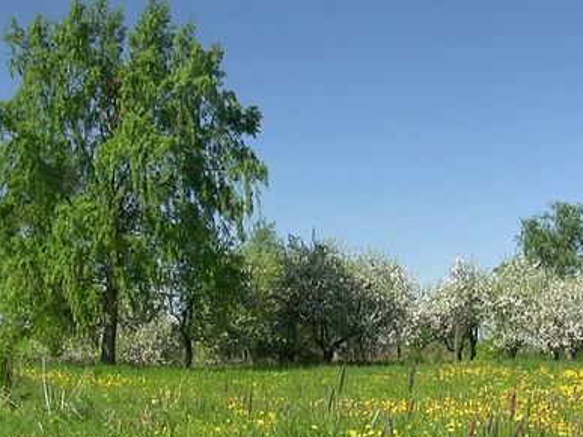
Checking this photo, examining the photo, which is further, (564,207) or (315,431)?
(564,207)

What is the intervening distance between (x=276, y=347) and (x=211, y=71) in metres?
15.4

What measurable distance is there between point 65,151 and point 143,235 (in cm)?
484

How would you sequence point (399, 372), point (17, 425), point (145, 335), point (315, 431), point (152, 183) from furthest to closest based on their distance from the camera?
point (145, 335), point (152, 183), point (399, 372), point (17, 425), point (315, 431)

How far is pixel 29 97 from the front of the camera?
3229 centimetres

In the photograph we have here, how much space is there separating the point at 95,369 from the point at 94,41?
15115mm

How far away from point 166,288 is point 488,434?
28431 millimetres

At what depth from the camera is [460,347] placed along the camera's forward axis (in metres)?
48.3

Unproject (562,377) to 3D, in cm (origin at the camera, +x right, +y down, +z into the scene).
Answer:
(649, 381, 1894)

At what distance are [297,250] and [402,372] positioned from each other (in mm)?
16561

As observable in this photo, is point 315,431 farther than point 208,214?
No

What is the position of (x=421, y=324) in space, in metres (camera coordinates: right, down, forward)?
(7.79, 6.40, 48.10)

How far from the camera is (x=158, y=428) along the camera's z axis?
7.42 meters

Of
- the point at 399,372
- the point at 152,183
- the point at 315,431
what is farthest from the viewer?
the point at 152,183

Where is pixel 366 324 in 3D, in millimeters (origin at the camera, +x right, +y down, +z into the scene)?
(3801, 5357, 40478)

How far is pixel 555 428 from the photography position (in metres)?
7.12

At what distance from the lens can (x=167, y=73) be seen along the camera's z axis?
33.1 meters

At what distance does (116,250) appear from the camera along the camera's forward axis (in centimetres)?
3043

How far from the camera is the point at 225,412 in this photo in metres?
9.55

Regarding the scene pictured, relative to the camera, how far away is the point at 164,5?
33492mm

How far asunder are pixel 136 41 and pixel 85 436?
88.9 ft

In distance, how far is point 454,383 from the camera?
718 inches
